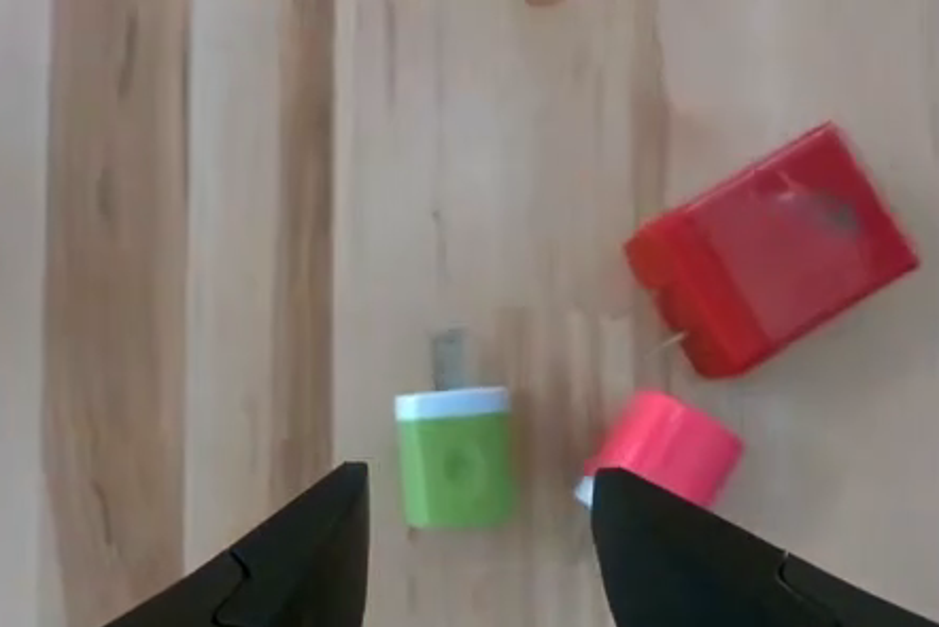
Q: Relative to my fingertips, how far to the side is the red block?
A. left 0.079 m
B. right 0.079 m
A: B.
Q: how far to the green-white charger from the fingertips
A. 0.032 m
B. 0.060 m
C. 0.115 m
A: B.
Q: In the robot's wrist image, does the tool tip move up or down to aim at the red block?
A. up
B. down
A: A.
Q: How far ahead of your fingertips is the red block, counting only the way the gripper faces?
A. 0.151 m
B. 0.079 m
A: B.
